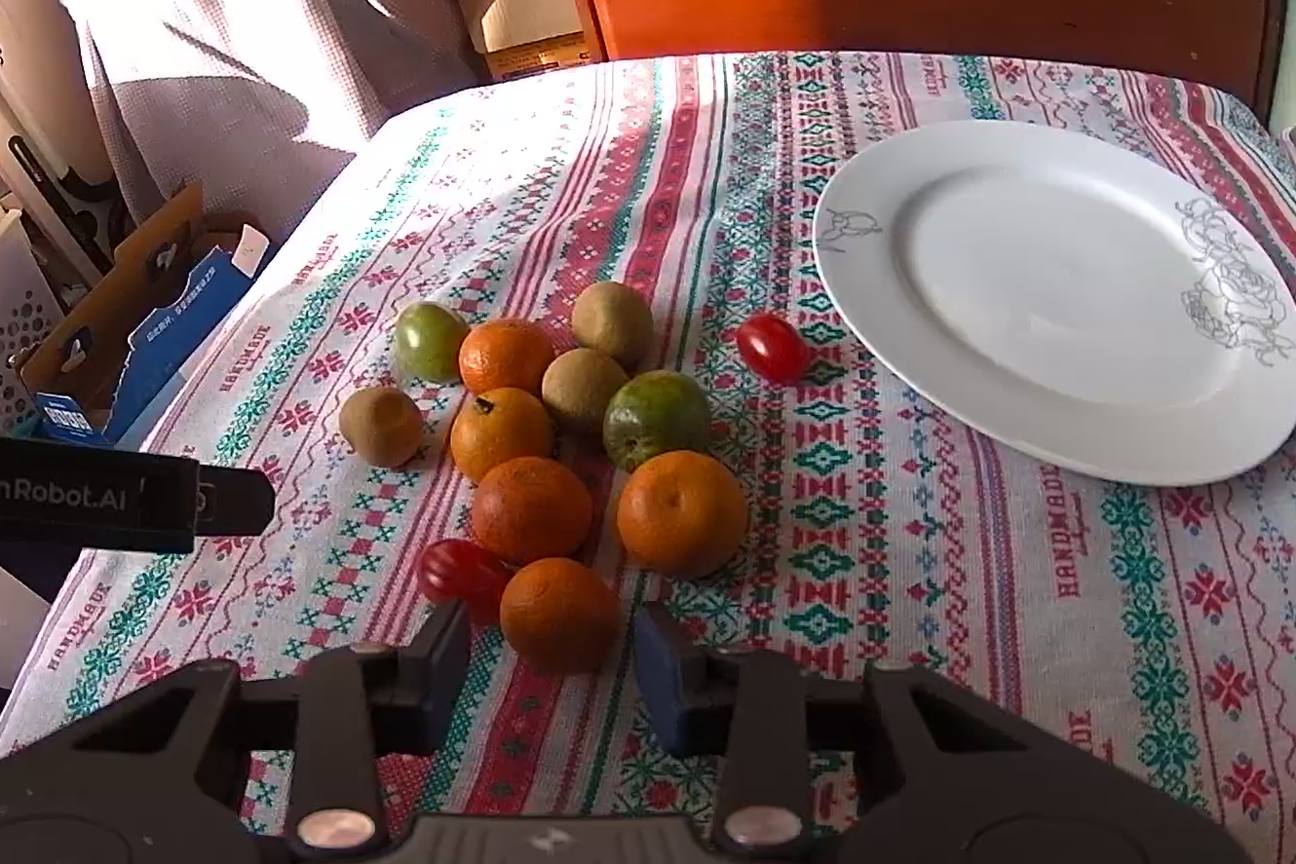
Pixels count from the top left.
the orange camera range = 6.0 in
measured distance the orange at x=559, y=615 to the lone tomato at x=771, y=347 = 4.6 in
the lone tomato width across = 1.0 in
